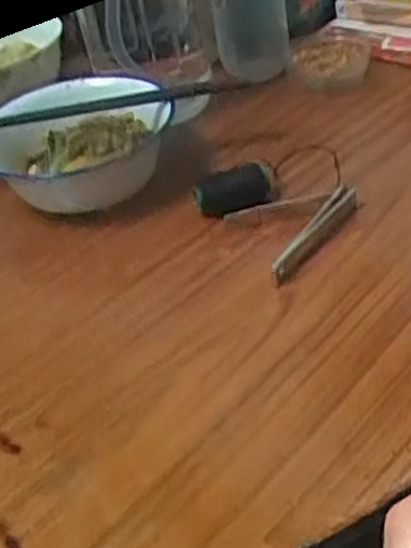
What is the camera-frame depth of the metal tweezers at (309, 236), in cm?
48.8
